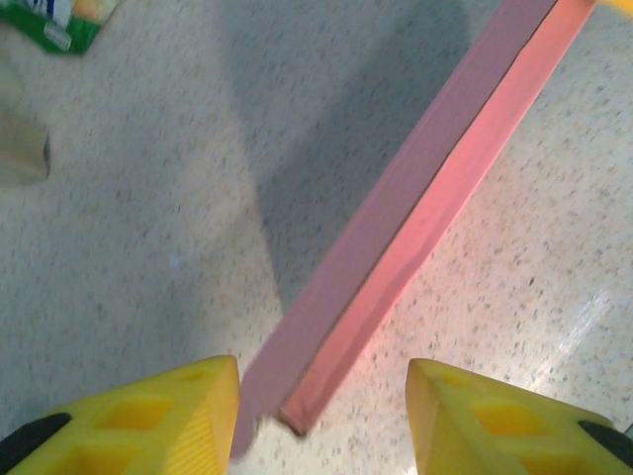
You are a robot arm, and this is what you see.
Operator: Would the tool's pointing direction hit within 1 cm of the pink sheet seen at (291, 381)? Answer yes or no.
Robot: No.
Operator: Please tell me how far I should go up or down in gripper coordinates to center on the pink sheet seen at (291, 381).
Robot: Down by 3.0 cm.
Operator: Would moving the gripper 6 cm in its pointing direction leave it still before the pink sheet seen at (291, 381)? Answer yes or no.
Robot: No.
